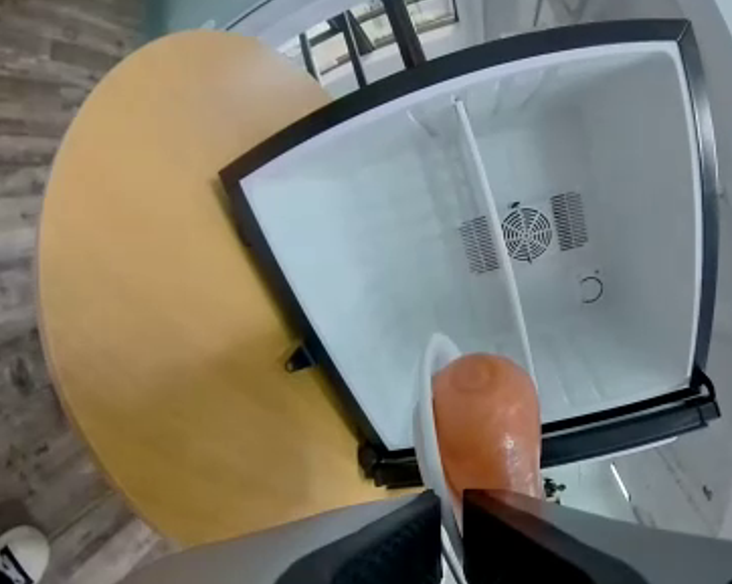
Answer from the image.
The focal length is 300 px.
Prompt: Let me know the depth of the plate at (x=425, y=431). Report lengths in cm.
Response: 10.6 centimetres

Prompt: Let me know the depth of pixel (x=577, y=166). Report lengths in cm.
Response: 37.5 centimetres

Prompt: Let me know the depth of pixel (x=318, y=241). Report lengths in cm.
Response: 39.8 centimetres

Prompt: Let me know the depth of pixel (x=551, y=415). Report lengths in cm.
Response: 31.0 centimetres

